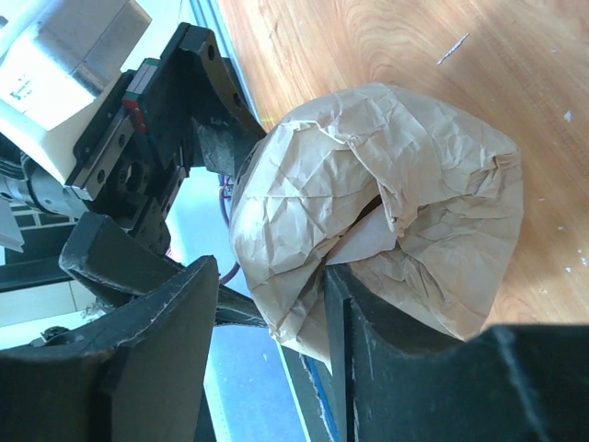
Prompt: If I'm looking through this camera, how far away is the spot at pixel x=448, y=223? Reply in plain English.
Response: Roughly 15.8 centimetres from the viewpoint.

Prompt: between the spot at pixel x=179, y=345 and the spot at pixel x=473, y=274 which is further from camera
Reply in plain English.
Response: The spot at pixel x=473, y=274 is deeper.

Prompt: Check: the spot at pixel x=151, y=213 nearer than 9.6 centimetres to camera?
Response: no

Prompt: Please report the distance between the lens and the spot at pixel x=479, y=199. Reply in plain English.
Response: Maybe 15.5 centimetres.

